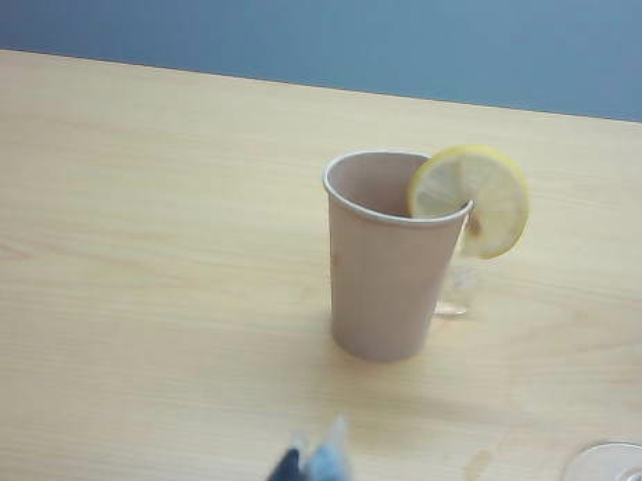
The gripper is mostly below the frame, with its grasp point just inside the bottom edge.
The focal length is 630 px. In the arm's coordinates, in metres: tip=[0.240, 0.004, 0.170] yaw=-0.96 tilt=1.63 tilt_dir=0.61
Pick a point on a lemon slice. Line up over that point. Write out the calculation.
Lemon slice: pixel (463, 173)
Spot straight below the gripper: below the image
Gap right in the image ~ 0.055 m
Gap up in the image ~ 0.208 m
Image right, in the arm's axes = (cos(yaw), sin(yaw)) = (cos(-0.96), sin(-0.96)) = (0.574, -0.819)
Image up, in the arm's axes = (-sin(yaw), cos(yaw)) = (0.819, 0.574)
Move = gap right * image right + gap up * image up = 0.055 * (0.574, -0.819) + 0.208 * (0.819, 0.574) = (0.202, 0.074) m
New position = tip + move = (0.240, 0.004) + (0.202, 0.074) = (0.442, 0.078) m
Distance to move = sqrt(0.202**2 + 0.074**2) = 0.215 m
Lined up before the move (within 0.02 m)? 0.215 >= 0.02, so no
